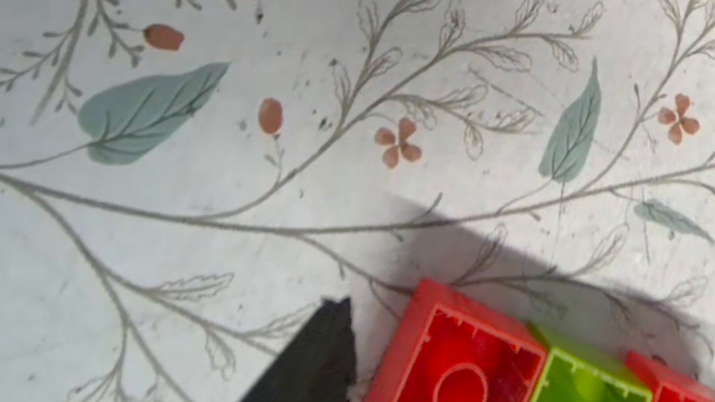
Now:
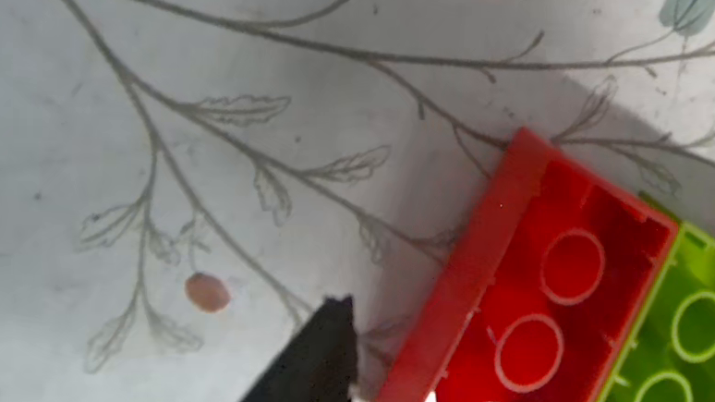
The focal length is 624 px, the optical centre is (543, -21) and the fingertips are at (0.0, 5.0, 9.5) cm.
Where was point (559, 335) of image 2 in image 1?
out of view
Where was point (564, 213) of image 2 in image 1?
[453, 350]
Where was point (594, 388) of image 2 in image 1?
out of view
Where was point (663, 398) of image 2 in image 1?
out of view
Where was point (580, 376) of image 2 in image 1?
out of view
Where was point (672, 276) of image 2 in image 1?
[546, 395]
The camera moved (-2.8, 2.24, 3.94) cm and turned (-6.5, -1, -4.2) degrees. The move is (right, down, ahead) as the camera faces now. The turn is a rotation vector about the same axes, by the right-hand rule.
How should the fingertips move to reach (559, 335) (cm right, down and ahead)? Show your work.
Same point in image 1: out of view, so can't triangulate
Depth by eye ≈ 11.5 cm
Right of the camera ≈ 0.3 cm
Down from the camera ≈ 6.1 cm
From the fingertips = (right, down, depth) - fingertips = (0.3, 6.1, 11.5) - (0.0, 5.0, 9.5) = (0.3, 1.1, 2.0) cm
Would closing now pinch that exact spot? no
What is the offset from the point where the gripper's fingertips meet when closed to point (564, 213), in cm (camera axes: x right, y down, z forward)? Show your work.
Same point in image 1: (453, 350)
Lens distortion: small
With the camera's turn undone = (453, 350) rotated by (6.5, 1, 4.2) degrees = (446, 253)
Parallax in x = 446 - 564 = -118 px
Pixels from centre = 446 - 543 = -97 px
Depth = (focal length * move right - pixels from centre * move ahead) / parallax = (624 * (-2.8) - (-97) * 3.94) / (-118) = (-1747.2 - (-382.18)) / (-118) = -1365.02 / (-118) = 11.6 cm
Right of the camera ≈ 0.4 cm
Down from the camera ≈ 4.1 cm
From the fingertips = (right, down, depth) - fingertips = (0.4, 4.1, 11.6) - (0.0, 5.0, 9.5) = (0.4, -0.9, 2.1) cm
Would closing now pinch that exact spot? no
